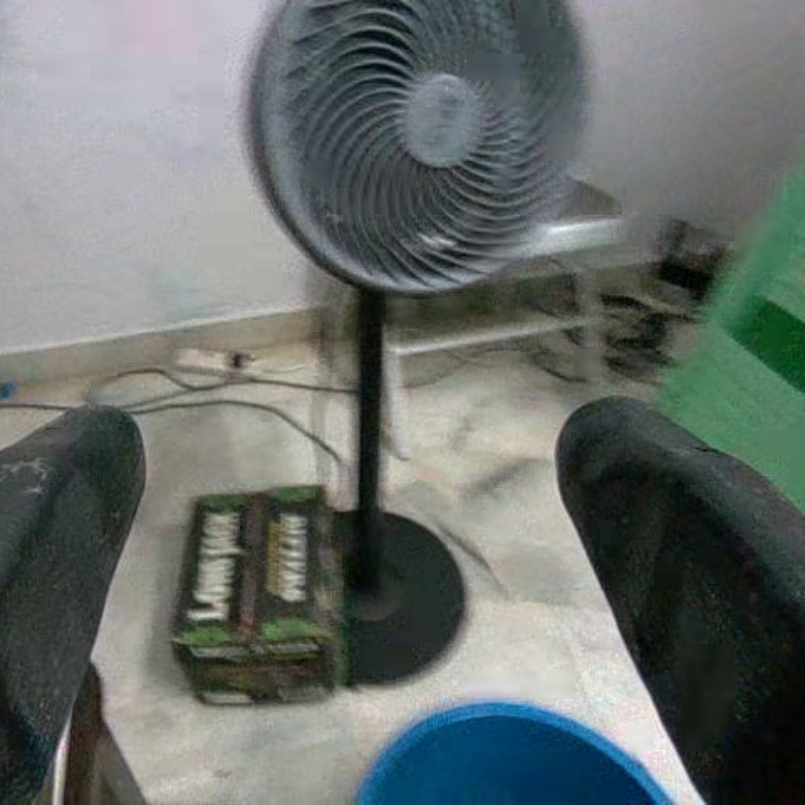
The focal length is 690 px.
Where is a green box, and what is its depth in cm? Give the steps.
Position in the image: (264, 594)
Opposite edges: (255, 493), (260, 701)
Apparent size = √((260 - 255)² + (701 - 493)²) = 208 px
Actual size ≈ 25.8 cm
Depth = focal length × actual size / apparent size = 690 × 25.8 / 208 = 85.6 cm
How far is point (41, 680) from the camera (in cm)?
6.9
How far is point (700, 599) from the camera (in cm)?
7.0
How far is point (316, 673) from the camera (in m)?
0.81
